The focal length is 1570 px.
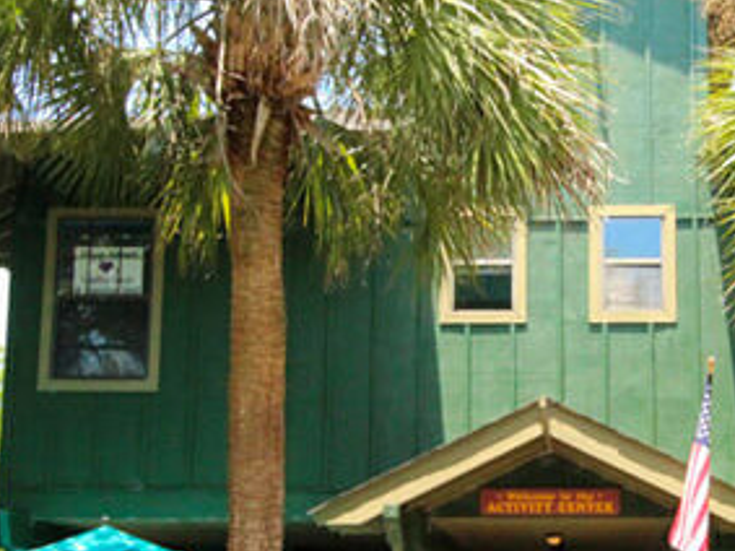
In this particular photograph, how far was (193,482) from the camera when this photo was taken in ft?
46.9

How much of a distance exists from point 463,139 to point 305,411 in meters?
4.97

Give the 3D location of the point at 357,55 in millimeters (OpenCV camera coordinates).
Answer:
(-56, -1375, 9954)

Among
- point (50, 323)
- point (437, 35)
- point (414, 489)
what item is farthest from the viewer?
point (50, 323)

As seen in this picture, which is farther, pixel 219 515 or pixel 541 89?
pixel 219 515

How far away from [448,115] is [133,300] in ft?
18.9

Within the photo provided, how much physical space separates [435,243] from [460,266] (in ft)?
10.9

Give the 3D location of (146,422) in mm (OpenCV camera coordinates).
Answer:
(-1973, 1330, 14483)

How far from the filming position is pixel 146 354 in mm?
14651

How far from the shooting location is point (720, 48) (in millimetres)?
14281

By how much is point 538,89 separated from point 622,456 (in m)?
3.59

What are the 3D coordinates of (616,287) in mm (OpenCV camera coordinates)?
(2295, 105, 14307)

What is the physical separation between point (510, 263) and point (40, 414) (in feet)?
14.6

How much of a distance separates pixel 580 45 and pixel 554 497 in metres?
4.30

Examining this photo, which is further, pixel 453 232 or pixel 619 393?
pixel 619 393

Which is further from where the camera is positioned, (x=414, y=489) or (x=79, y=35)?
(x=414, y=489)

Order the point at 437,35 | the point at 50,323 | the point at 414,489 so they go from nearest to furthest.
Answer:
1. the point at 437,35
2. the point at 414,489
3. the point at 50,323

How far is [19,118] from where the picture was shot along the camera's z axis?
10.9 metres

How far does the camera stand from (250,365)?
971 centimetres

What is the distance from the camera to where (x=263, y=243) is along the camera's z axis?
386 inches

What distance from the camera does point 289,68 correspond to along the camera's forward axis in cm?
941

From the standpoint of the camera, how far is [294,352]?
1456 cm

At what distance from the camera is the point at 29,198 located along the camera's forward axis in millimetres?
15043
